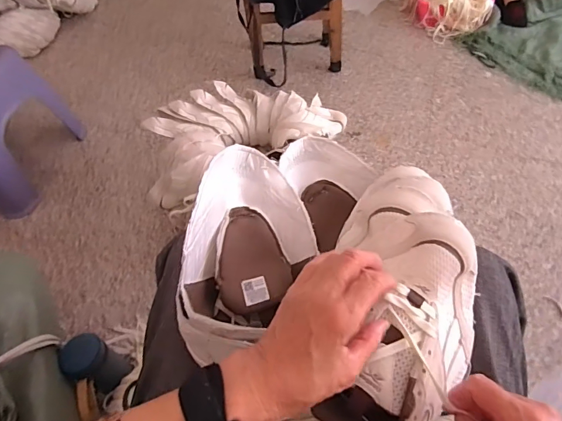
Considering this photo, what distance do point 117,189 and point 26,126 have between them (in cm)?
36.9

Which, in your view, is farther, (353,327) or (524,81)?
(524,81)

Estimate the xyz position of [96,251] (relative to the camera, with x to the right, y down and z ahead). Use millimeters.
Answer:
(-449, 94, 1073)

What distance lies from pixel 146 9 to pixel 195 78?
543 millimetres

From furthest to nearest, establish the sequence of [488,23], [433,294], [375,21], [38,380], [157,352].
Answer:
[375,21], [488,23], [38,380], [157,352], [433,294]

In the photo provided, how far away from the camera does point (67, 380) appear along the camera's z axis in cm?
71.5

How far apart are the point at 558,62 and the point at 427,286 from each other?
1.43 meters

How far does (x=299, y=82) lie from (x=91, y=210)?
2.483 ft

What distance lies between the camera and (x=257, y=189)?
0.48 metres

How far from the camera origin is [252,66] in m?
1.43

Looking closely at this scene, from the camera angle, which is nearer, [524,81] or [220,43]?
[524,81]

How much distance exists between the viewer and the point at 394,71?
1.36 m

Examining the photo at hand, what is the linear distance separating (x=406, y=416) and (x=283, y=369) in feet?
0.40

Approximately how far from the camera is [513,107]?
4.145 feet

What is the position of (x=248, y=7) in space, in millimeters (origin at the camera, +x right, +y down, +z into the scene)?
(-96, -612, 1177)

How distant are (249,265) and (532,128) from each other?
3.800 feet

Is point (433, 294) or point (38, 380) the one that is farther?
point (38, 380)

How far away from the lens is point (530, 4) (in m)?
1.49

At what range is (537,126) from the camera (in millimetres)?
1196

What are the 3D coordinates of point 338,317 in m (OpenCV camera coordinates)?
(0.043, 0.077, 0.305)

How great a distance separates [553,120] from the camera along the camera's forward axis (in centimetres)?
119.9

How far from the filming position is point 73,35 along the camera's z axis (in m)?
1.59

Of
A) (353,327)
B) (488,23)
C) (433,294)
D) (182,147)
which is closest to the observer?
(353,327)
